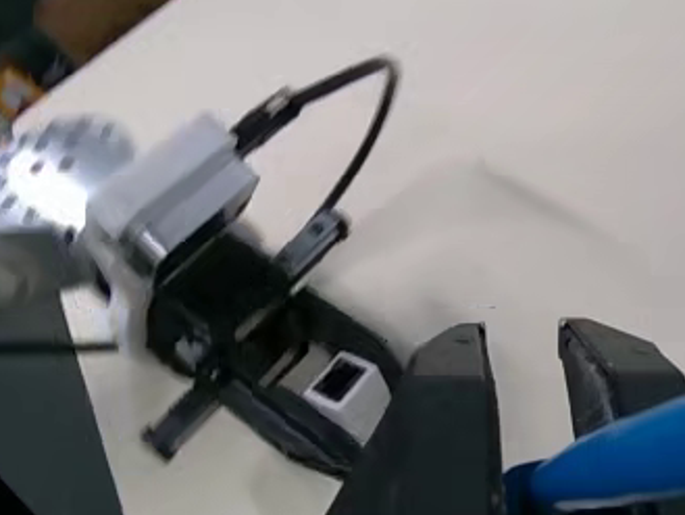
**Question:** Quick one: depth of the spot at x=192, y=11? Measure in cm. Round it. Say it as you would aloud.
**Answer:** seventy-two centimetres

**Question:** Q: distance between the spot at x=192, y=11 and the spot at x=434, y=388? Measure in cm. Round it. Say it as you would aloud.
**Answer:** sixty-nine centimetres

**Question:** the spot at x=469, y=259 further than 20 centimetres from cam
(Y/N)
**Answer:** Y

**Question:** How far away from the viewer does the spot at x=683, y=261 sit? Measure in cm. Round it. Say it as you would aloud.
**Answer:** twenty-nine centimetres

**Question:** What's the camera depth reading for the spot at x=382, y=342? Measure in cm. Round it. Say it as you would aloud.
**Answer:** twenty-nine centimetres

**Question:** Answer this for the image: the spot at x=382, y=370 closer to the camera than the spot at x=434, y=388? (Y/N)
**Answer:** N

